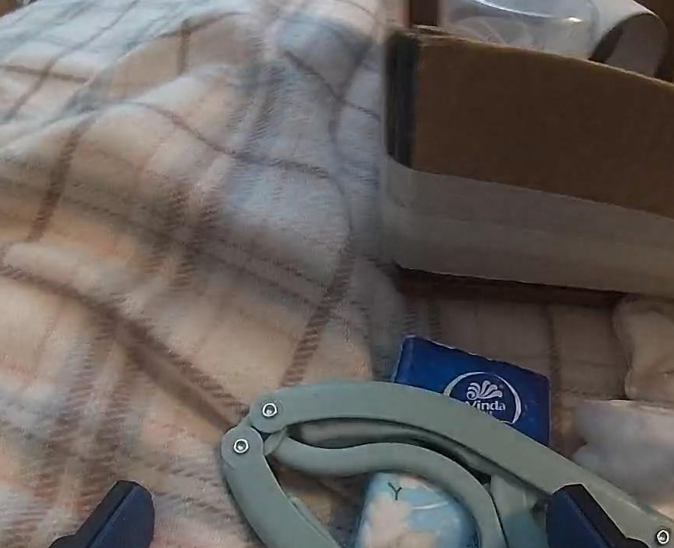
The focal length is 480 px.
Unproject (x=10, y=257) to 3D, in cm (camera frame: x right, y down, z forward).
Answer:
(-10.2, -0.9, 12.5)

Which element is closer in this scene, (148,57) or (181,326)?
(181,326)

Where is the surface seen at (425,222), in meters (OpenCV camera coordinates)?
(0.027, -0.016, 0.143)

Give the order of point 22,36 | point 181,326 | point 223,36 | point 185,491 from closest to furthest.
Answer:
point 185,491
point 181,326
point 223,36
point 22,36

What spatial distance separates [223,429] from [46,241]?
86mm

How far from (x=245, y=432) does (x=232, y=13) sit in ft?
0.654

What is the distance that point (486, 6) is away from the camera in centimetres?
14.8

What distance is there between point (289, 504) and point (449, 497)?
0.129 ft

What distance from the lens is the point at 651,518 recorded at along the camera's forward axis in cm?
9.4

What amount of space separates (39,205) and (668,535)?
220 millimetres

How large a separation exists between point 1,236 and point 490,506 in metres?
0.169

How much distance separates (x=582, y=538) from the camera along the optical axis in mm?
78

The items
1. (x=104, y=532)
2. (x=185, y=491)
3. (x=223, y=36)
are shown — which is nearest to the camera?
(x=104, y=532)

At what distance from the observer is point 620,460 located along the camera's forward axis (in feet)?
0.359

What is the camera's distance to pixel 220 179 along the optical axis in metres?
0.155

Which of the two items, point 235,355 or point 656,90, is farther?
point 235,355

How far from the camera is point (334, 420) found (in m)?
0.118

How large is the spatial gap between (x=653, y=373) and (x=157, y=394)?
0.529 ft

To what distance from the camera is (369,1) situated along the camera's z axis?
0.286m

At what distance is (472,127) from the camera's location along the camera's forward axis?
0.365 ft

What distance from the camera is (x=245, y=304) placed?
0.485 ft

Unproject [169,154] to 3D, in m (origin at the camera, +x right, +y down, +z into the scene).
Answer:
(-0.056, -0.042, 0.152)
